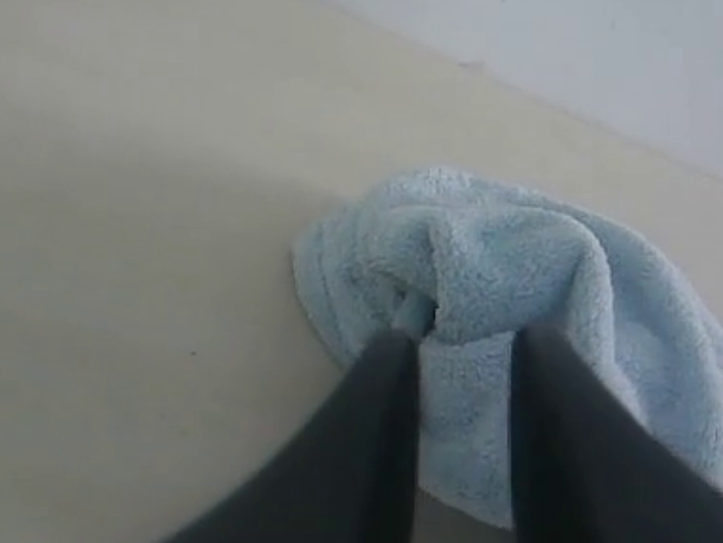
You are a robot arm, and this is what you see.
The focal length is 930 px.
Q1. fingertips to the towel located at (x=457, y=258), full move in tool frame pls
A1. 0.6 cm to the left / 8.6 cm down / 23.8 cm forward.

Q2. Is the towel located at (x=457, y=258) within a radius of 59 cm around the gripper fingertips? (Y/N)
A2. Y.

